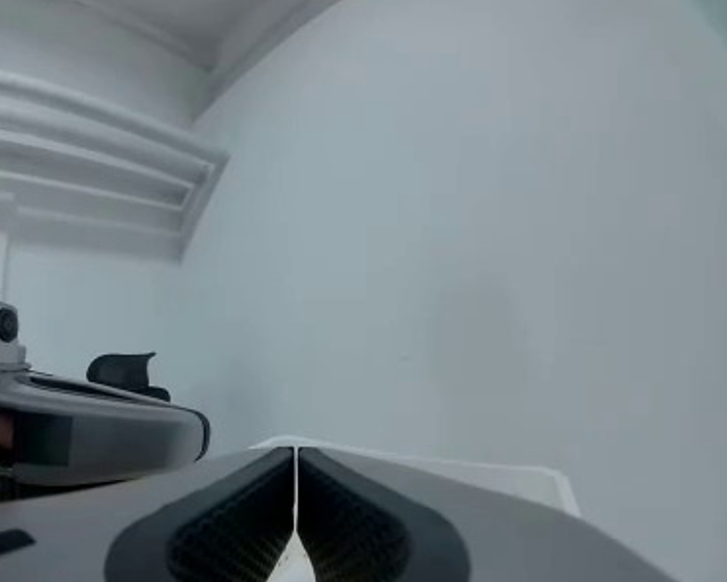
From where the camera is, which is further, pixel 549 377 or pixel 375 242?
pixel 375 242

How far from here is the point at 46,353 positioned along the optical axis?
83.6 cm

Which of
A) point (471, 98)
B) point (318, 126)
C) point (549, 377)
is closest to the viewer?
point (549, 377)

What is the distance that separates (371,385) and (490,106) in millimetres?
887

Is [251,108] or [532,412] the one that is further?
[251,108]

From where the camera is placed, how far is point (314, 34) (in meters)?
1.105

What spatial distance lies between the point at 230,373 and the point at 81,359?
746 mm

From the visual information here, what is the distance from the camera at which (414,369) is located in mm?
839

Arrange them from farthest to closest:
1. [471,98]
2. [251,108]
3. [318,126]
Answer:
[251,108] > [318,126] > [471,98]

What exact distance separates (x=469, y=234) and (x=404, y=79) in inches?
22.76

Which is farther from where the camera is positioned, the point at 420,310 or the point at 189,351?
the point at 189,351

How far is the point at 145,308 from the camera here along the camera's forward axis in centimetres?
131.0

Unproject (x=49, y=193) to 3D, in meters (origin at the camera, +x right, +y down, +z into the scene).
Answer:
(-1.472, -0.500, 0.900)

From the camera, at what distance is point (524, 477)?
0.271 metres

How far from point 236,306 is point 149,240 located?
73.3 cm

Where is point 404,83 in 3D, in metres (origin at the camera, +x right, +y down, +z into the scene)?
(0.161, -0.688, 0.894)

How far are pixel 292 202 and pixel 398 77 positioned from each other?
1.943ft

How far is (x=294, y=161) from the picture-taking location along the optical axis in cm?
111.2

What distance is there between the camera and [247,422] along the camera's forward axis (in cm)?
115.8

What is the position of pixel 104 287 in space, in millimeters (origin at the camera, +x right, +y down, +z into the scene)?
(-1271, -26, 1126)

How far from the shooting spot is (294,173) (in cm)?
110.8

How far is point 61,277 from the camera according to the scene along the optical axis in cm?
94.2

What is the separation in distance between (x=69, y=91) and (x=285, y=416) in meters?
1.528
